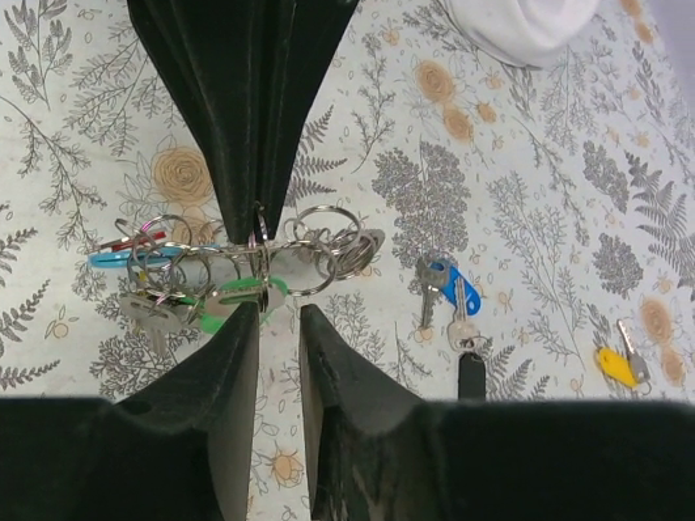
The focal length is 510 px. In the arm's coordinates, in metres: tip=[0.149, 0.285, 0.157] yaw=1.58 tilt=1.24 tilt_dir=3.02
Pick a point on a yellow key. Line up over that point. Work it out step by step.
Yellow key: at (614, 365)
Where the gripper would land: (182, 371)
Gap right in the image ≈ 0.341 m
Gap up in the image ≈ 0.019 m
Image right, in the arm's axes = (cos(yaw), sin(yaw)) = (cos(1.58), sin(1.58)) = (-0.009, 1.000)
Image up, in the arm's axes = (-sin(yaw), cos(yaw)) = (-1.000, -0.009)
Move = gap right × image right + gap up × image up = 0.341 × (-0.009, 1.000) + 0.019 × (-1.000, -0.009) = (-0.022, 0.341) m
New position = tip + move = (0.149, 0.285) + (-0.022, 0.341) = (0.127, 0.626) m
Length of the move = √((-0.022)² + 0.341²) = 0.342 m
Lined up already (within 0.02 m)? 0.342 ≥ 0.02, so no
